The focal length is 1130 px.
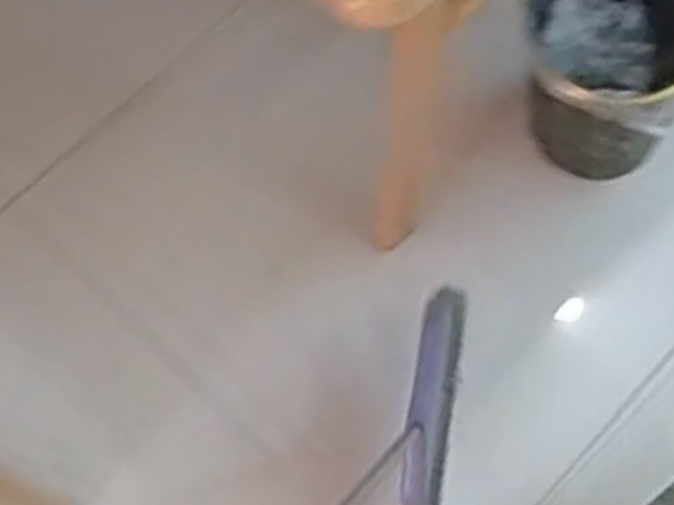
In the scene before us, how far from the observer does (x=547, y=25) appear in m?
1.35

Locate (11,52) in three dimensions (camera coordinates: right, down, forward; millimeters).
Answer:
(-435, -270, 1572)

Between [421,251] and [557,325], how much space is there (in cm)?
20.0

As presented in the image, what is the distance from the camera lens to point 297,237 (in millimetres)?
1427

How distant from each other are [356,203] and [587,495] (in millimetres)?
449

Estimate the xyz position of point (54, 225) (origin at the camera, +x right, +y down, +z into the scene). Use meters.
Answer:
(-0.360, -0.034, 1.496)

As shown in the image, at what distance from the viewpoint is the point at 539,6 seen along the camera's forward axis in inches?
53.40

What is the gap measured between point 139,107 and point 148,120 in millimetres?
23

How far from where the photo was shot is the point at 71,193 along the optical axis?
1507 millimetres

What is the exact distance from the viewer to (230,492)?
1382 mm

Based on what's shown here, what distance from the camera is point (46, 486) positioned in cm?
138.1

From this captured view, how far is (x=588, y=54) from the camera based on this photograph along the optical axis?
132.5 cm

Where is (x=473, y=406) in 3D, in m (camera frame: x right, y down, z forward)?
(0.172, 0.193, 1.408)

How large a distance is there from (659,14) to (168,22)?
63.4 centimetres

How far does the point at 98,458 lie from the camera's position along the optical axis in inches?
54.97

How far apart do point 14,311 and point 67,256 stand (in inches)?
3.66

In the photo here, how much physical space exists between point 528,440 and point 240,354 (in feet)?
1.21

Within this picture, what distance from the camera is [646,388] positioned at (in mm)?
1356
